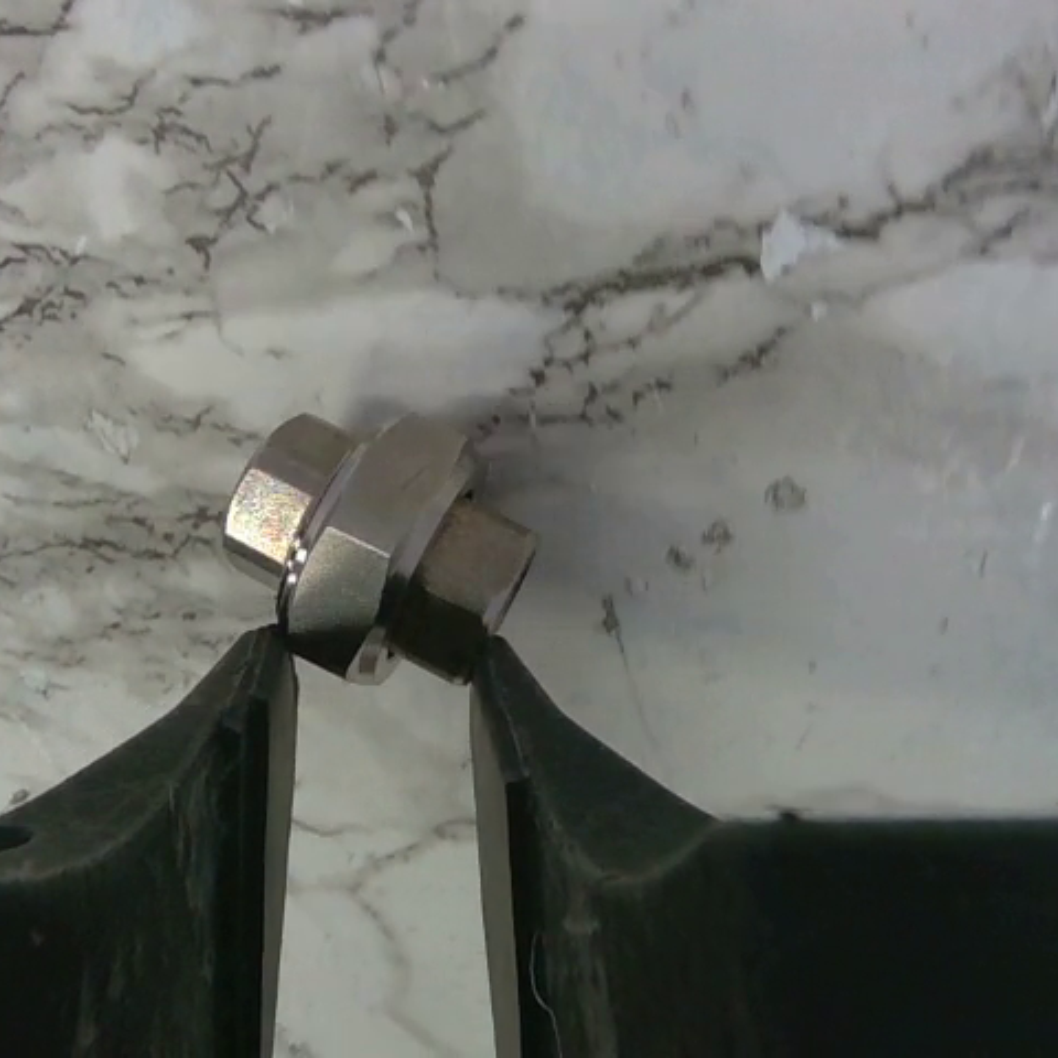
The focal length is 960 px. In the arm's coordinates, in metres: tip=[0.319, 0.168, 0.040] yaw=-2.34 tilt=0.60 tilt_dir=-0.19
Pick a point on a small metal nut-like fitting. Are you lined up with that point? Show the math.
Small metal nut-like fitting: at (378, 543)
Going straight down, the gripper lands at: (384, 656)
Offset right in the image: about 0.005 m
Offset up in the image: about 0.024 m
Image right, in the arm's axes = (cos(yaw), sin(yaw)) = (cos(-2.34), sin(-2.34)) = (-0.696, -0.718)
Image up, in the arm's axes = (-sin(yaw), cos(yaw)) = (0.718, -0.696)
Move = offset right * image right + offset up * image up = 0.005 * (-0.696, -0.718) + 0.024 * (0.718, -0.696) = (0.014, -0.020) m
Target = tip + move = (0.319, 0.168) + (0.014, -0.020) = (0.333, 0.148) m
Distance to move = sqrt(0.014^2 + (-0.020)^2) = 0.024 m
Lined up (within 0.02 m)? 0.024 >= 0.02, so no
